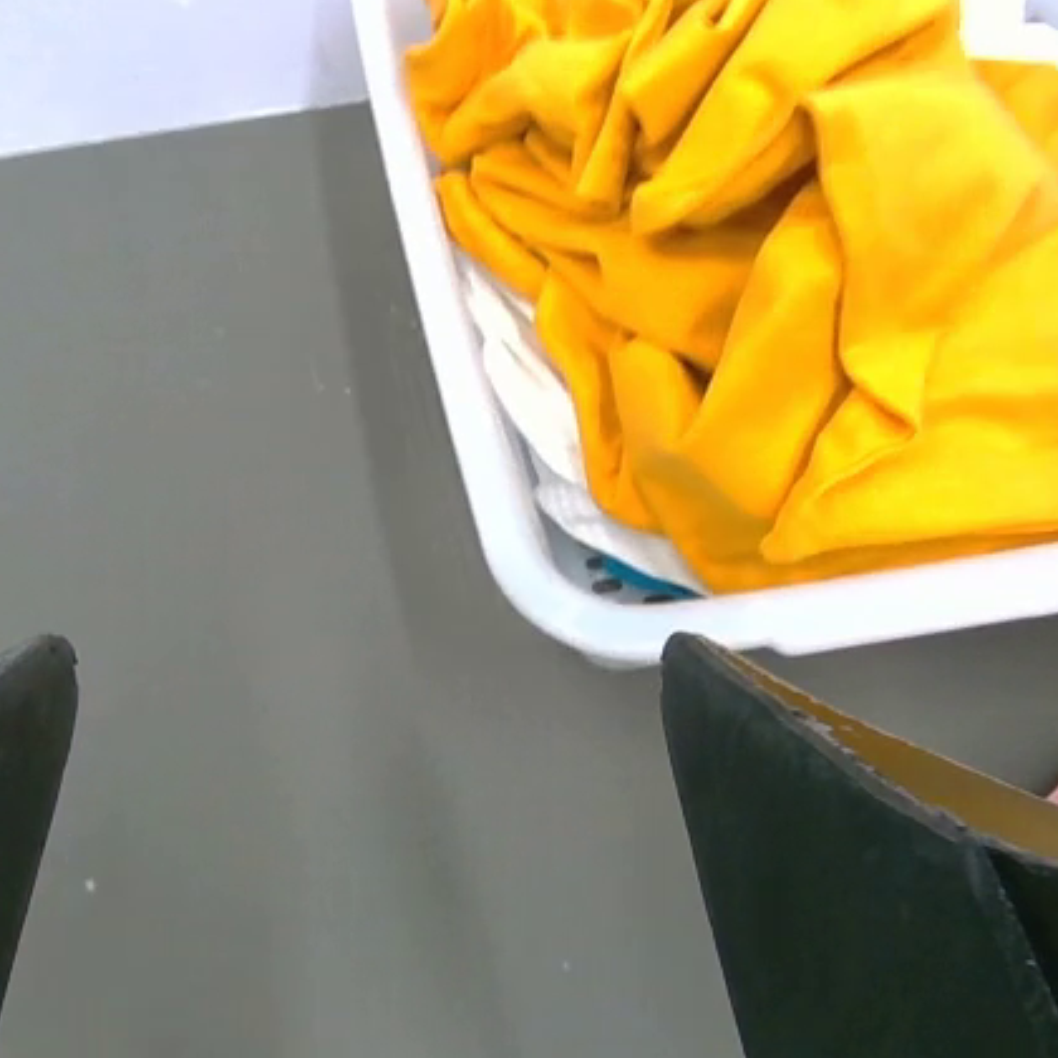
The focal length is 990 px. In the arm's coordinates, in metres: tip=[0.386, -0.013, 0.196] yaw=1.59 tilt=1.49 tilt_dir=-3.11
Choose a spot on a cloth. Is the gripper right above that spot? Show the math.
Cloth: at (683, 109)
Going straight down, the gripper lands at: (412, 936)
Gap right in the picture ≈ 0.080 m
Gap up in the picture ≈ 0.170 m
Picture right, in the arm's axes = (cos(yaw), sin(yaw)) = (cos(1.59), sin(1.59)) = (-0.019, 1.000)
Picture up, in the arm's axes = (-sin(yaw), cos(yaw)) = (-1.000, -0.019)
Move = gap right · picture right + gap up · picture up = 0.080 · (-0.019, 1.000) + 0.170 · (-1.000, -0.019) = (-0.172, 0.077) m
New position = tip + move = (0.386, -0.013) + (-0.172, 0.077) = (0.214, 0.064) m
Length of the move = √((-0.172)² + 0.077²) = 0.188 m
Lined up (within 0.02 m)? 0.188 ≥ 0.02, so no
